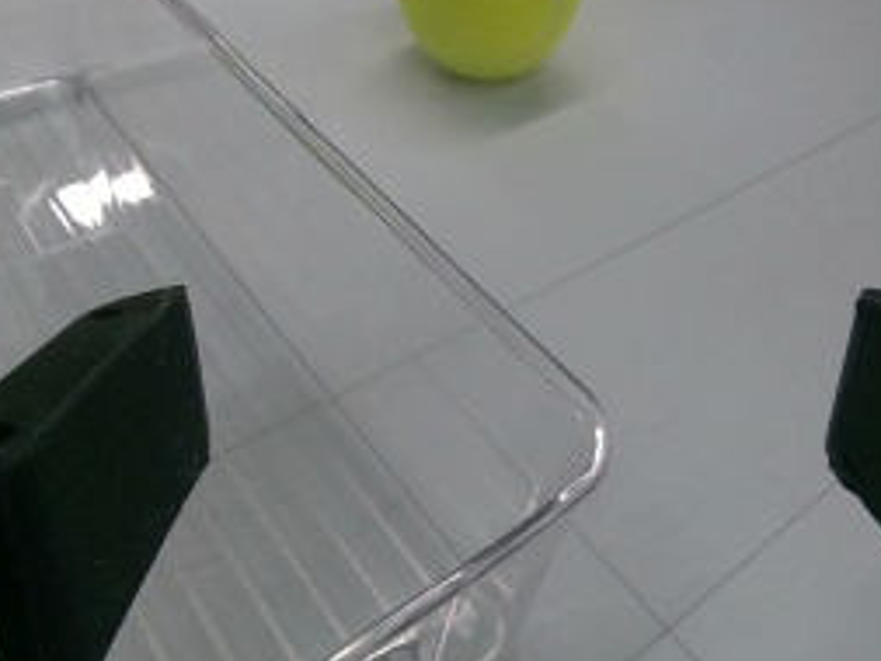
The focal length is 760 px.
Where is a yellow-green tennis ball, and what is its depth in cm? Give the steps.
Position in the image: (489, 19)
Edges: (412, 27), (569, 27)
Apparent span = 569 - 412 = 157 px
Actual span ≈ 5.5 cm
Distance from the camera = focal length · actual span / apparent span = 760 · 5.5 / 157 = 26.6 cm
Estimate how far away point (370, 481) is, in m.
0.174
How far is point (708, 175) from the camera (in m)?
0.266
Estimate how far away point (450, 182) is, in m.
0.248
